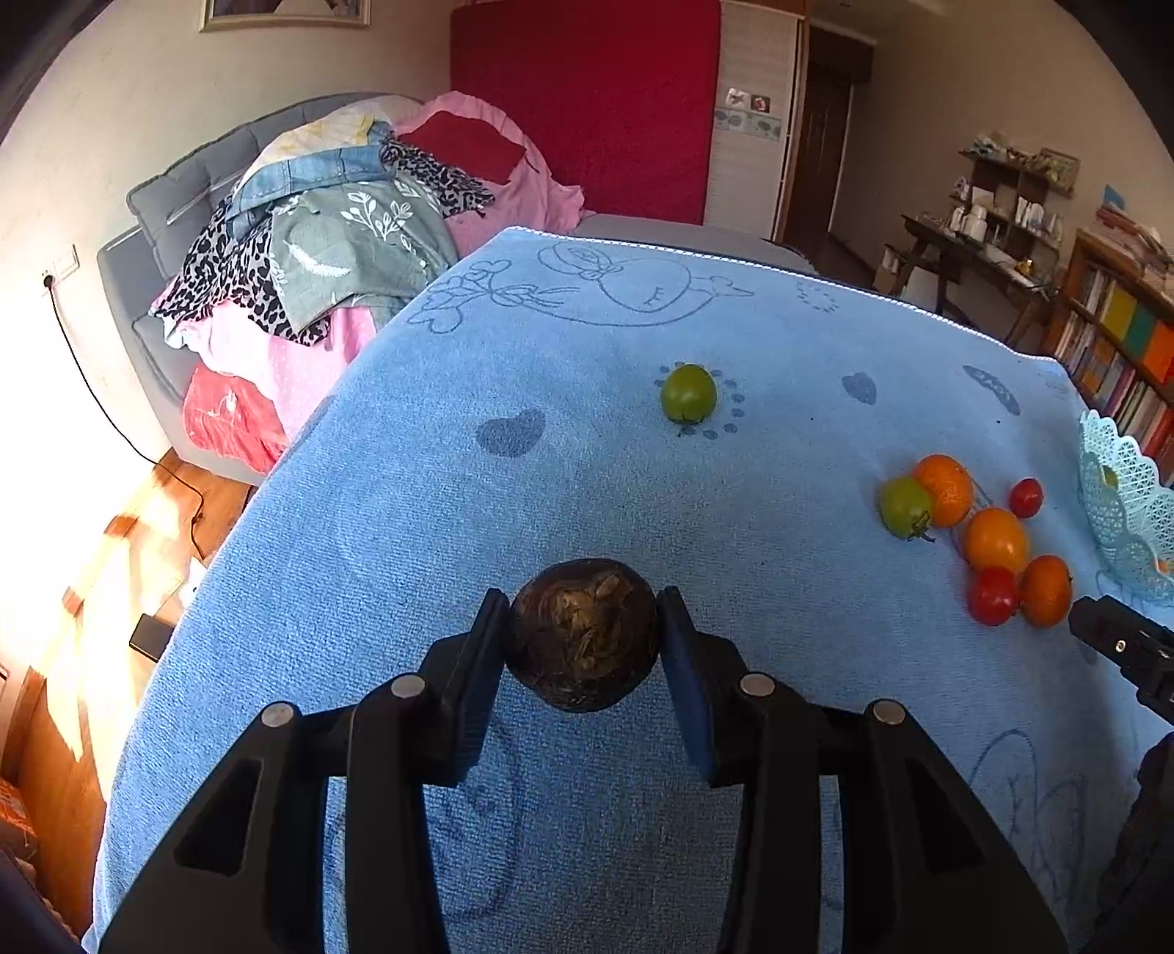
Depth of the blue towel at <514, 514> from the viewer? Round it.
Approximately 18 cm.

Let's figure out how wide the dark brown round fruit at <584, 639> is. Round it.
Looks like 4 cm.

